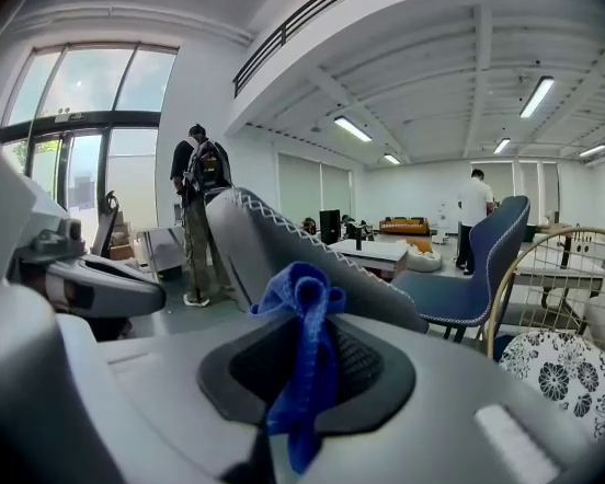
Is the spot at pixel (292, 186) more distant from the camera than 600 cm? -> Nope.
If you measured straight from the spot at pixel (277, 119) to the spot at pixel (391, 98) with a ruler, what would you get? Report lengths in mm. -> 2110
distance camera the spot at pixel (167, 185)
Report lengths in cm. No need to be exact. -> 227
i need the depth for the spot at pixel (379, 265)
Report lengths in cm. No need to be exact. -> 104
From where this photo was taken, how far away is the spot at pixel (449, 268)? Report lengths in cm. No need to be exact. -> 220
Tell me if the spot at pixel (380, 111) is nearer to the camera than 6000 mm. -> Yep.
